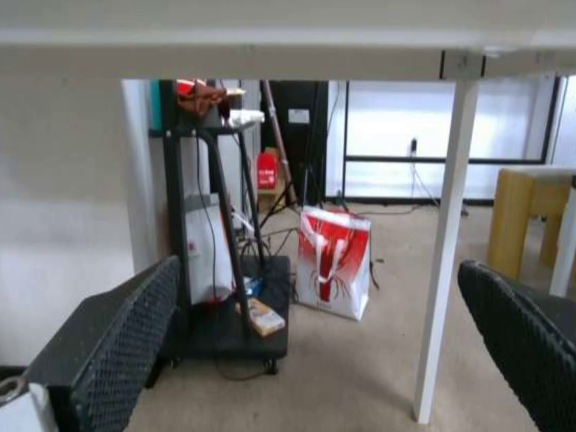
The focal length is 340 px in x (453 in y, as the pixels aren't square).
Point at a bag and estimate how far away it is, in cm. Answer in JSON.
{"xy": [333, 263], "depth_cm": 134.5}
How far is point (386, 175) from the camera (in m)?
2.942
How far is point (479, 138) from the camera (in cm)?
285.8
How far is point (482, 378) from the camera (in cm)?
109.5
